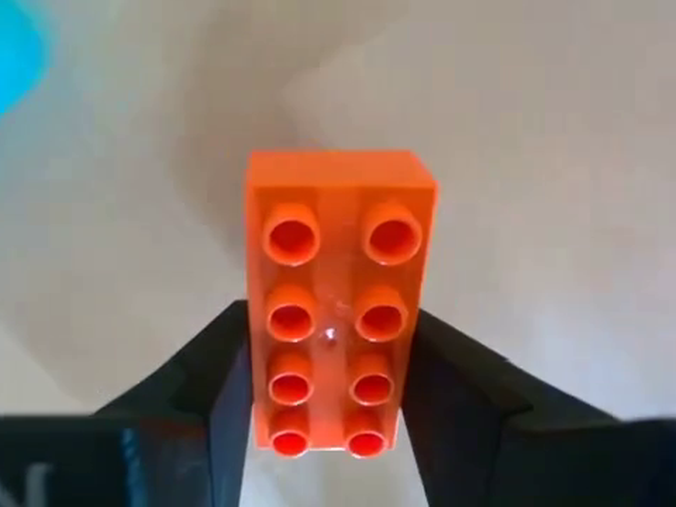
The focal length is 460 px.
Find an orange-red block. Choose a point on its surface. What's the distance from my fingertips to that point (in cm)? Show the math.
Where the fingertips would meet: at (315, 331), depth ≈ 10.9 cm
Orange-red block: at (334, 302), depth ≈ 8.2 cm
Ahead = object depth − fingertip depth = 8.2 − 10.9 = -2.7 cm
Right of the fingertips ≈ 0.1 cm
Down from the fingertips ≈ -1.0 cm
Straight-line distance = √(ahead² + right² + down²) = √((-2.7)² + 0.1² + (-1.0)²) = 2.9 cm
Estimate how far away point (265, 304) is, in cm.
8.2
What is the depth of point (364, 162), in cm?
8.4
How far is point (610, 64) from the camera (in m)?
0.16
